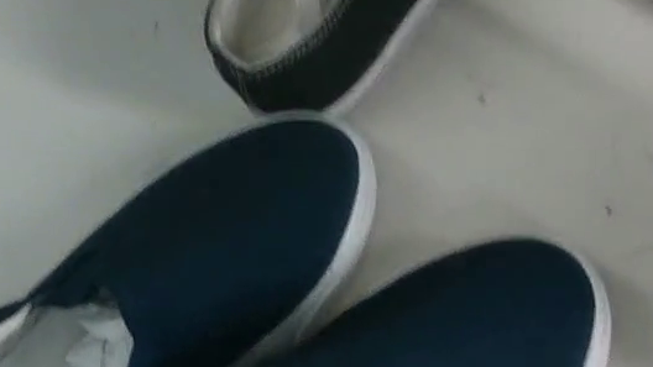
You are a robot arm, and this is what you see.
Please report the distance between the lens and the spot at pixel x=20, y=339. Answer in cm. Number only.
41.0
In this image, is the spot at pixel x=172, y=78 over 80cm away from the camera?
no
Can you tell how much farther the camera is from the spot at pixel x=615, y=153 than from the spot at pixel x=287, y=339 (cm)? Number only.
8.4
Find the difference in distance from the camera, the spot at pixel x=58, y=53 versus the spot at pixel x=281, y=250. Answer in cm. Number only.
11.5
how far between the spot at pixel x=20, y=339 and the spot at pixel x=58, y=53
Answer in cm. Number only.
18.3
